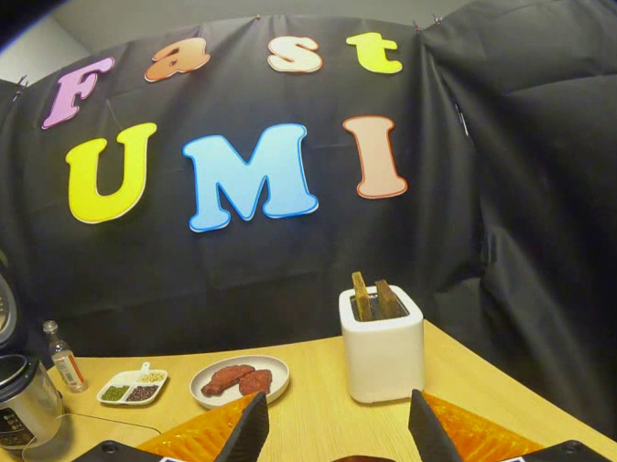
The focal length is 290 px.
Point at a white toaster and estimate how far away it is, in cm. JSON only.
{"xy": [382, 352], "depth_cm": 40.5}
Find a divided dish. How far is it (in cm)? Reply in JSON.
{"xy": [133, 387], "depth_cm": 49.1}
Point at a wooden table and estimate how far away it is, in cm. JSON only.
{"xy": [338, 414], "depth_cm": 42.1}
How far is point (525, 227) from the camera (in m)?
0.794
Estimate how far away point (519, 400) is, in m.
0.346
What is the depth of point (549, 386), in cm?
72.7
